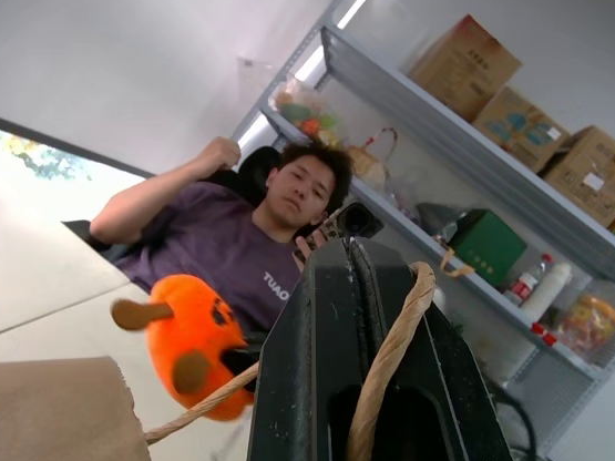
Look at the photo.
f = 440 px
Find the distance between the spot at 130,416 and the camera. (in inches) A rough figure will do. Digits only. 5
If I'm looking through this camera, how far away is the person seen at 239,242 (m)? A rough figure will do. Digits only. 1.02
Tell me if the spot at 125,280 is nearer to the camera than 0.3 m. nope
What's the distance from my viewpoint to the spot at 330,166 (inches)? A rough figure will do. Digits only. 44
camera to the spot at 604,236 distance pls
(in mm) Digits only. 1389
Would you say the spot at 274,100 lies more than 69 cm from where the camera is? yep
